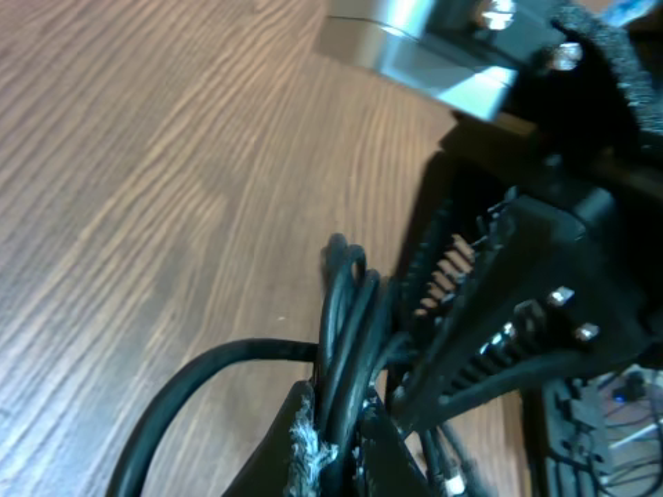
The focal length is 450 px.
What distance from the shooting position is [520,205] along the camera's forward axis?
0.381ft

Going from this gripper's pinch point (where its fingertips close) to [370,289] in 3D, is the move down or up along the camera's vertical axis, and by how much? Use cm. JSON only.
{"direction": "up", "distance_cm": 2.5}

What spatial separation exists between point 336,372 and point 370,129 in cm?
44.5

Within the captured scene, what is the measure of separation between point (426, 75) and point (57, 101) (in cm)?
33.4

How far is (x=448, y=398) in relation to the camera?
0.141 metres

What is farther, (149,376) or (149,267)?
(149,267)

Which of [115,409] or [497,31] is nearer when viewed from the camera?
[497,31]

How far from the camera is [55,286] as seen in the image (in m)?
0.264

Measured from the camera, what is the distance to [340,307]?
98 millimetres

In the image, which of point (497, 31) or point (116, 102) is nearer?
point (497, 31)

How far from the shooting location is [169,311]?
0.287 meters

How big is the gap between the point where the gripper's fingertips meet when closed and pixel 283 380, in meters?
0.212

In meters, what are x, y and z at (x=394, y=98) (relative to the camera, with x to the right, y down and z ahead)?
(0.079, -0.188, 0.560)

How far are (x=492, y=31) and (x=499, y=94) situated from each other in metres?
0.014

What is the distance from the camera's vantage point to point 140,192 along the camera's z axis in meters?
0.323

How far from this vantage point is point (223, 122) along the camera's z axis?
39.9 cm

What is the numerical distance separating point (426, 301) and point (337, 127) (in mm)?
347

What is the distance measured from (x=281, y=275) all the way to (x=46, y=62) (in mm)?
242

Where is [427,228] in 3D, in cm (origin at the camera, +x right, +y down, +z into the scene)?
(3.2, -0.7, 14.9)

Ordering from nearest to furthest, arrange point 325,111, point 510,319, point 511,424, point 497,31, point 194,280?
point 497,31 < point 510,319 < point 194,280 < point 511,424 < point 325,111

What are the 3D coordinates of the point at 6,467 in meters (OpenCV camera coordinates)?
(-0.152, 0.103, 0.212)

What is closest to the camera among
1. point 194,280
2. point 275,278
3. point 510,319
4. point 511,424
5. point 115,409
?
point 510,319

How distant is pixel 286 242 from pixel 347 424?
28.5cm

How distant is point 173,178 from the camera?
0.343 m

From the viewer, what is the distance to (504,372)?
140mm

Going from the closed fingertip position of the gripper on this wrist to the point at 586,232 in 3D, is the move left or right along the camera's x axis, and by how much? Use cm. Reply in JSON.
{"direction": "right", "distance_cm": 5.9}

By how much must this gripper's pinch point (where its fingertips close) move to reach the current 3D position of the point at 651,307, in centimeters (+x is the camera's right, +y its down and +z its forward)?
(8.8, -1.7, 2.7)
